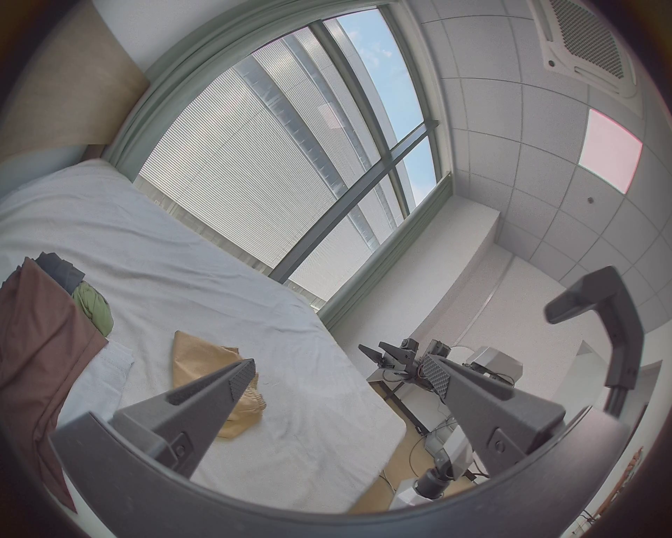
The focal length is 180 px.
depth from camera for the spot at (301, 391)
615mm

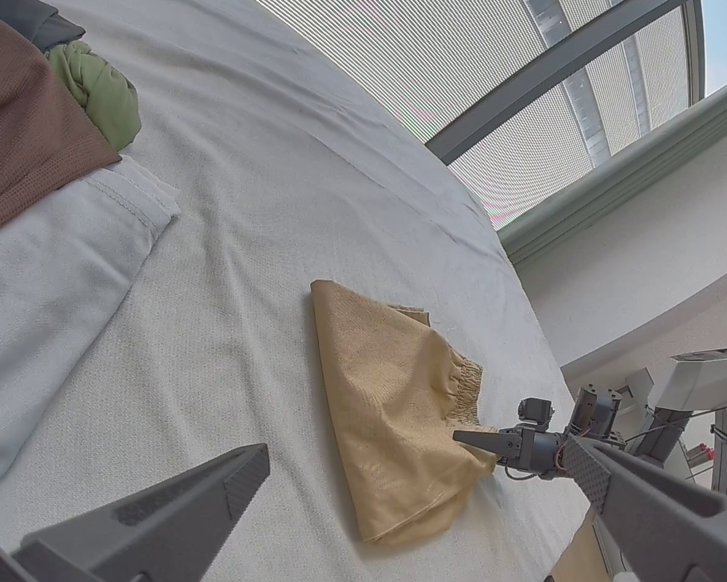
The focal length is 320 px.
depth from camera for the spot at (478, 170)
1532mm

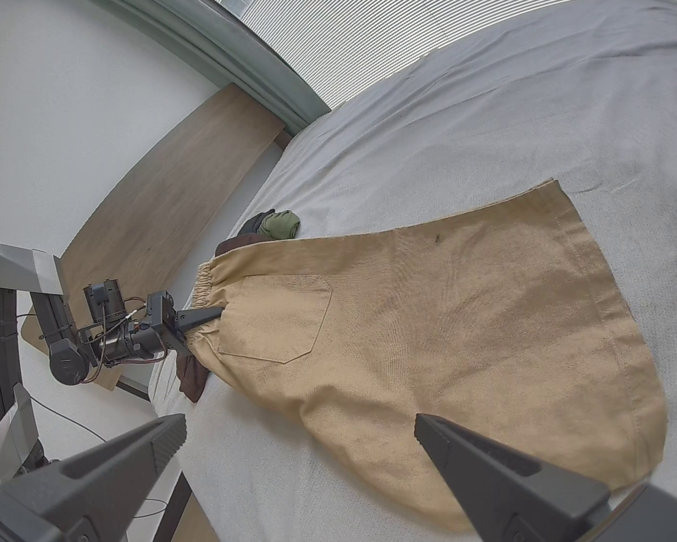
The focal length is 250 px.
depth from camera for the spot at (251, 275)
340mm

